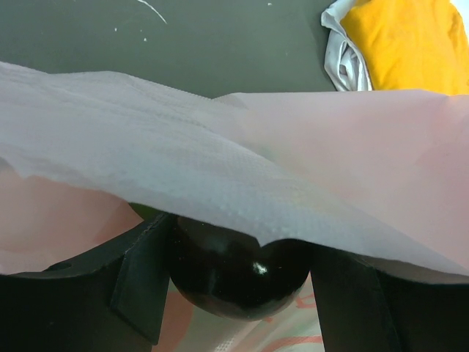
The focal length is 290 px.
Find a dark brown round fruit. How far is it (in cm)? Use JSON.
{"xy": [237, 279], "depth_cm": 11.1}
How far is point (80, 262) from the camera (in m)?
0.079
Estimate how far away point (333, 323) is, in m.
0.101
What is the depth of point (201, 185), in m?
0.126
